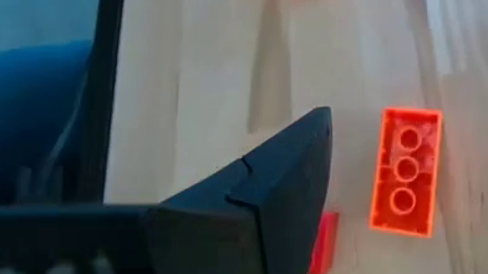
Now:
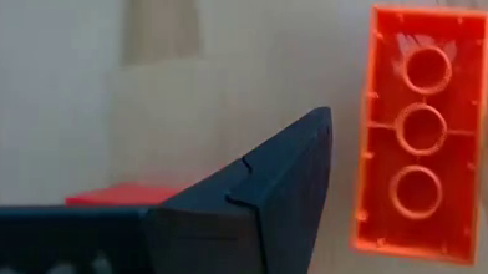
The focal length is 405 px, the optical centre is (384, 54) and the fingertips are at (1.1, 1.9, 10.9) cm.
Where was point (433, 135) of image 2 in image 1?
[412, 172]
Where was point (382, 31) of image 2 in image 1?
[388, 120]
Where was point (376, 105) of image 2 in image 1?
[385, 156]
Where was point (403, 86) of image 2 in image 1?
[398, 147]
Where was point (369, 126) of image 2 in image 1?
[381, 166]
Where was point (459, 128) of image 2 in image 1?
[424, 169]
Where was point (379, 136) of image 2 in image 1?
[385, 172]
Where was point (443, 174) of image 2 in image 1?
[416, 192]
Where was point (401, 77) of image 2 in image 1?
[397, 143]
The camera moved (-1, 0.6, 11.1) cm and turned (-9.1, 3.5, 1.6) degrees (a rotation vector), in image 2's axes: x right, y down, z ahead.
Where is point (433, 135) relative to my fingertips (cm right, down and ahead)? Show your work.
Match in image 1: (412, 172)
Lens distortion: small
With the camera's turn undone = (412, 172) rotated by (9.1, -3.5, -1.6) degrees = (389, 104)
Parallax in x = 389 − 433 = -44 px
Pixels from centre = 389 − 384 = 5 px
Depth = (focal length × move right − pixels from centre × move ahead) / parallax = (405 × (-1) − 5 × 11.1) / (-44) = (-405 − 55.5) / (-44) = -460.5 / (-44) = 10.5 cm
Right of the camera = (x − centre x) × depth / focal length = (433 − 384) × 10.5 / 405 = 1.3 cm
Down from the camera = (y − centre y) × depth / focal length = (135 − 54) × 10.5 / 405 = 2.1 cm
From the fingertips = (right, down, depth) − fingertips = (1.3, 2.1, 10.5) − (1.1, 1.9, 10.9) = (0.2, 0.2, -0.4) cm
If I closed now, would that point be between the fingertips? yes
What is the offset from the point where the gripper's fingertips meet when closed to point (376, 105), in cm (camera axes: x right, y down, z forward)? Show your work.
Match in image 1: (385, 156)
Lens distortion: small
With the camera's turn undone = (385, 156) rotated by (9.1, -3.5, -1.6) degrees = (362, 90)
Parallax in y = 90 − 105 = -15 px
Pixels from centre = 90 − 54 = 36 px
Depth = (focal length × move down − pixels from centre × move ahead) / parallax = (405 × 0.6 − 36 × 11.1) / (-15) = (243 − 399.6) / (-15) = -156.6 / (-15) = 10.4 cm
Right of the camera = (x − centre x) × depth / focal length = (376 − 384) × 10.4 / 405 = -0.2 cm
Down from the camera = (y − centre y) × depth / focal length = (105 − 54) × 10.4 / 405 = 1.3 cm
From the fingertips = (right, down, depth) − fingertips = (-0.2, 1.3, 10.4) − (1.1, 1.9, 10.9) = (-1.3, -0.6, -0.5) cm
If I closed now, would that point be between the fingertips? yes
